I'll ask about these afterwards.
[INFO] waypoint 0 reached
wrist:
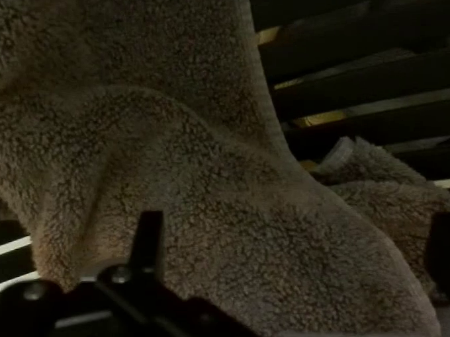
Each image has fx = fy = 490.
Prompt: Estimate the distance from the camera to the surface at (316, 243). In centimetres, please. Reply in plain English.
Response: I'd estimate 19.2 cm.

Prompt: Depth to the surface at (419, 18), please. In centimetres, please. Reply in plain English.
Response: The surface at (419, 18) sits about 21.3 cm away.

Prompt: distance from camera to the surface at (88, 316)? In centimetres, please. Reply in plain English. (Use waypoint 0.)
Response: I'd say 11.0 cm.

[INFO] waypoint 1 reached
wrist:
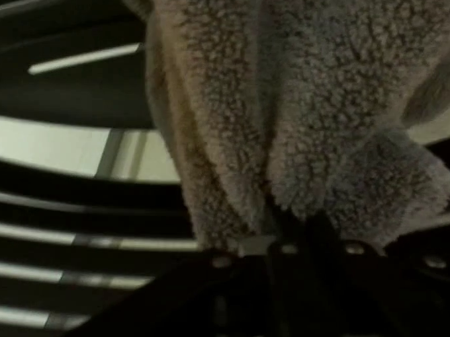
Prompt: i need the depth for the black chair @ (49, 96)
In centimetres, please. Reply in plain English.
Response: 41.8 cm or so.

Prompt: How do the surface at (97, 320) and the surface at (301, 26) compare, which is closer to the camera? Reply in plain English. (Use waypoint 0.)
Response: It's the surface at (97, 320).

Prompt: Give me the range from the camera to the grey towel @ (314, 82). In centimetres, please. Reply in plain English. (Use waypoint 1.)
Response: 15.6 cm from the camera.

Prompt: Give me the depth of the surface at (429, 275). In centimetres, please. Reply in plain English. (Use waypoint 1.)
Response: Roughly 11.8 cm from the viewpoint.

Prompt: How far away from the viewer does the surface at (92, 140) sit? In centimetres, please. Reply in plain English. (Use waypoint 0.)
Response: Roughly 21.8 cm.

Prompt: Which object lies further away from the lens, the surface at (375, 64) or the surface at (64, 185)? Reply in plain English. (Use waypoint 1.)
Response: I think the surface at (64, 185).

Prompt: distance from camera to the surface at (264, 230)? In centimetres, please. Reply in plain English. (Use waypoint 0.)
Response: It's about 19.5 cm away.

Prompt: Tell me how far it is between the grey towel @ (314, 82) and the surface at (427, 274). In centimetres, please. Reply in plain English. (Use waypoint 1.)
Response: About 6.8 cm, straight-line.

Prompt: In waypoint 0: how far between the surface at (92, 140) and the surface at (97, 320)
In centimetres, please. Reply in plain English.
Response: Around 12.2 cm.

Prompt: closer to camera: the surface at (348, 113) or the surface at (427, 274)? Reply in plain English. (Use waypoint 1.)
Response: It's the surface at (427, 274).

